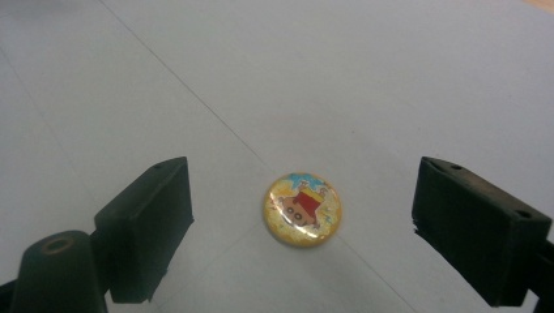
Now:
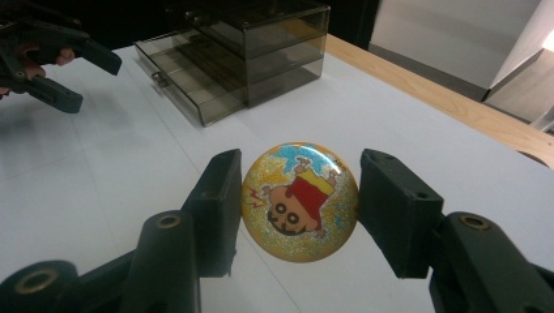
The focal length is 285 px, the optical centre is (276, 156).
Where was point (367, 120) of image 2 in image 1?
out of view
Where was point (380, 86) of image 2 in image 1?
out of view
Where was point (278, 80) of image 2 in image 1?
out of view
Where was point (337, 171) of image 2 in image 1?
moved
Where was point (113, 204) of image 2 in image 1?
[31, 73]
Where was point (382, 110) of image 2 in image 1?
out of view
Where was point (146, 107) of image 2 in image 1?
out of view
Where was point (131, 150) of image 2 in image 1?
[47, 17]
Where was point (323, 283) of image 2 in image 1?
[280, 127]
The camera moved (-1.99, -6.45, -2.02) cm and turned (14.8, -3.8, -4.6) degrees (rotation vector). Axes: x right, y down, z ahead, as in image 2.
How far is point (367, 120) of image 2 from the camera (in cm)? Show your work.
Same point in image 1: out of view, so can't triangulate
Depth: about 35.3 cm
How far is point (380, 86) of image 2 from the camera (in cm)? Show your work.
Same point in image 1: out of view, so can't triangulate
Depth: about 40.9 cm
